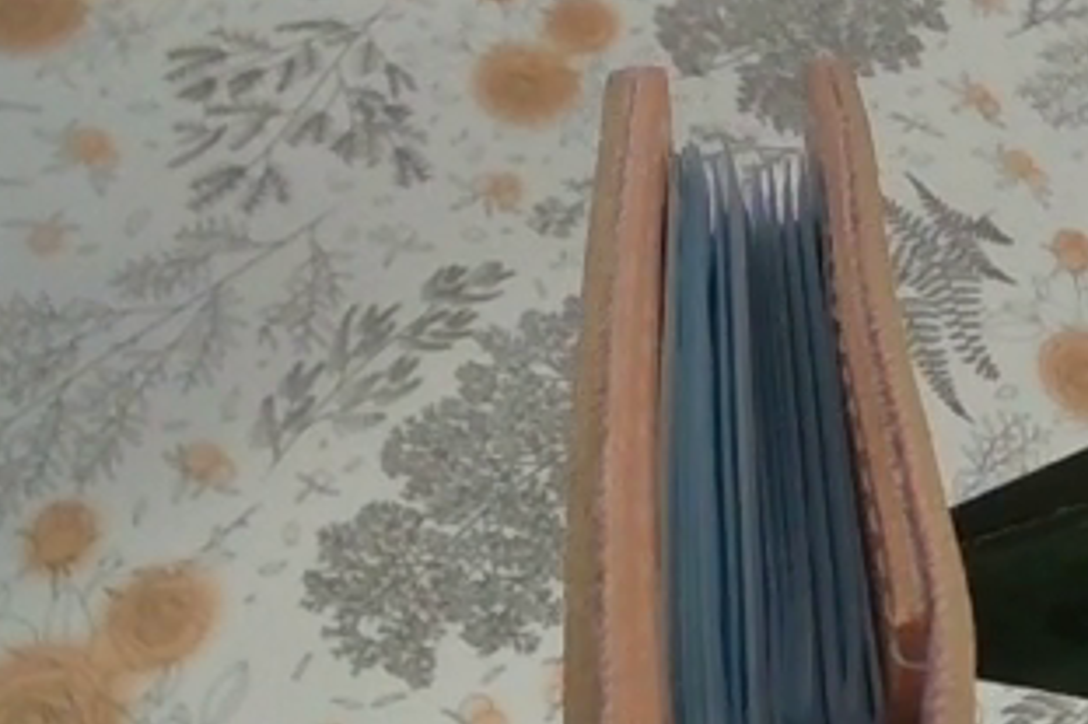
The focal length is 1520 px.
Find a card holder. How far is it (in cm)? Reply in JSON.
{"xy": [767, 592], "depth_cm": 7.8}
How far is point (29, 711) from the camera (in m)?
0.412
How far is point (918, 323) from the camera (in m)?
0.554
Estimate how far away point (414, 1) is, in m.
0.588
